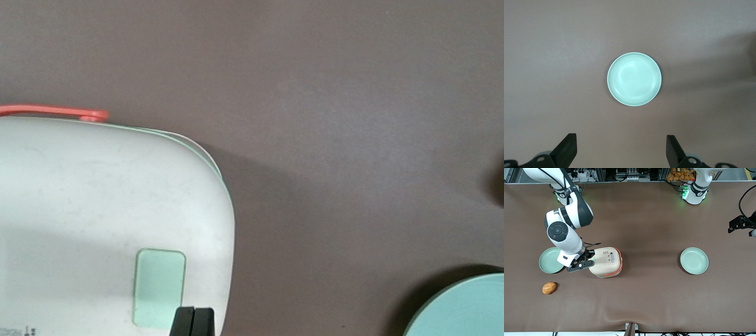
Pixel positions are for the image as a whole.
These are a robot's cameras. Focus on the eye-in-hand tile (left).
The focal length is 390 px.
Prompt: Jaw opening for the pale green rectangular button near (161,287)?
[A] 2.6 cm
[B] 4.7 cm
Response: A

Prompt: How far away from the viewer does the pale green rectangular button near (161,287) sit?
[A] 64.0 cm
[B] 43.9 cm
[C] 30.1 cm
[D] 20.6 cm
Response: D

